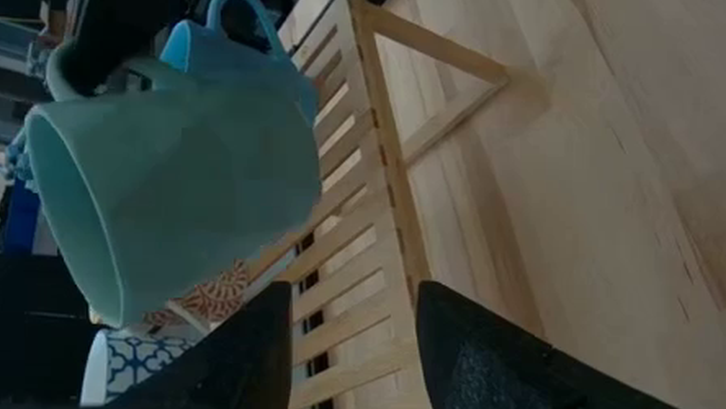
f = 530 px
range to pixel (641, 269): 14 inches.
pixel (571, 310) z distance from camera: 15 inches.
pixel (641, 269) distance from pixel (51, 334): 122 inches.
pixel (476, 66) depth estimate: 18 inches.
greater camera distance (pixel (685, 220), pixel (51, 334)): Pixel (51, 334).
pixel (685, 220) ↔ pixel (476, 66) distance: 8 inches.
